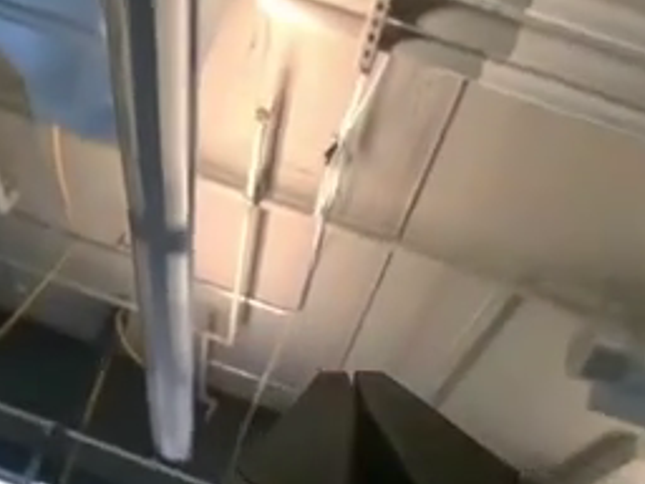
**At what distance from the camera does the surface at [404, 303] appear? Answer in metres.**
Approx. 3.66 m

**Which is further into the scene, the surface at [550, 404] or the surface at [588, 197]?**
The surface at [550, 404]

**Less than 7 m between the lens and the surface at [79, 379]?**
Yes

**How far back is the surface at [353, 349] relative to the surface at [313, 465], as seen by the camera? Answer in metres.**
Approx. 4.00 m

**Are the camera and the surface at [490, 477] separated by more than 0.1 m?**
No

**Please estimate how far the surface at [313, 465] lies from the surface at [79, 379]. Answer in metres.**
Approx. 5.04 m

